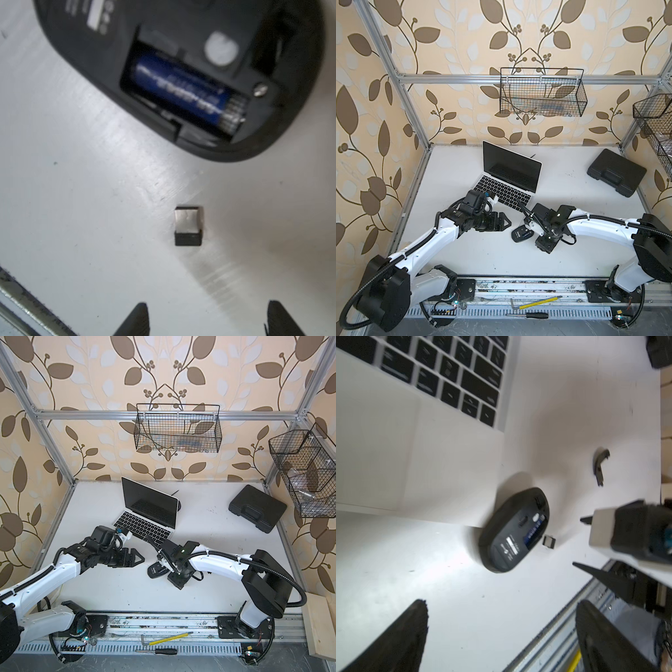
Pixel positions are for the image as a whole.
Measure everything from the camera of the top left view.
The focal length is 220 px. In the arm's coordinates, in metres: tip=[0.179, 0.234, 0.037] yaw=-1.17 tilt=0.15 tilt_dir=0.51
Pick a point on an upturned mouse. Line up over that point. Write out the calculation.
Upturned mouse: pixel (75, 50)
Spot straight below the gripper: (202, 268)
Gap right in the image ≈ -0.046 m
Gap up in the image ≈ 0.098 m
Image right, in the arm's axes = (cos(yaw), sin(yaw)) = (cos(-1.17), sin(-1.17)) = (0.390, -0.921)
Image up, in the arm's axes = (-sin(yaw), cos(yaw)) = (0.921, 0.390)
Move = gap right × image right + gap up × image up = -0.046 × (0.390, -0.921) + 0.098 × (0.921, 0.390) = (0.072, 0.081) m
Target = tip + move = (0.179, 0.234) + (0.072, 0.081) = (0.251, 0.315) m
Length of the move = √(0.072² + 0.081²) = 0.108 m
Lined up before the move (within 0.02 m)? 0.108 ≥ 0.02, so no
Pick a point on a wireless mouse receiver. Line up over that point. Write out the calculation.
Wireless mouse receiver: pixel (189, 225)
Spot straight below the gripper: (202, 268)
Gap right in the image ≈ -0.008 m
Gap up in the image ≈ 0.028 m
Image right, in the arm's axes = (cos(yaw), sin(yaw)) = (cos(-1.17), sin(-1.17)) = (0.390, -0.921)
Image up, in the arm's axes = (-sin(yaw), cos(yaw)) = (0.921, 0.390)
Move = gap right × image right + gap up × image up = -0.008 × (0.390, -0.921) + 0.028 × (0.921, 0.390) = (0.023, 0.018) m
Target = tip + move = (0.179, 0.234) + (0.023, 0.018) = (0.202, 0.252) m
Length of the move = √(0.023² + 0.018²) = 0.029 m
Lined up before the move (within 0.02 m)? 0.029 ≥ 0.02, so no
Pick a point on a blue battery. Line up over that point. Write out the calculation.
Blue battery: pixel (184, 91)
Spot straight below the gripper: (202, 268)
Gap right in the image ≈ -0.007 m
Gap up in the image ≈ 0.086 m
Image right, in the arm's axes = (cos(yaw), sin(yaw)) = (cos(-1.17), sin(-1.17)) = (0.390, -0.921)
Image up, in the arm's axes = (-sin(yaw), cos(yaw)) = (0.921, 0.390)
Move = gap right × image right + gap up × image up = -0.007 × (0.390, -0.921) + 0.086 × (0.921, 0.390) = (0.076, 0.040) m
Target = tip + move = (0.179, 0.234) + (0.076, 0.040) = (0.255, 0.274) m
Length of the move = √(0.076² + 0.040²) = 0.086 m
Lined up before the move (within 0.02 m)? 0.086 ≥ 0.02, so no
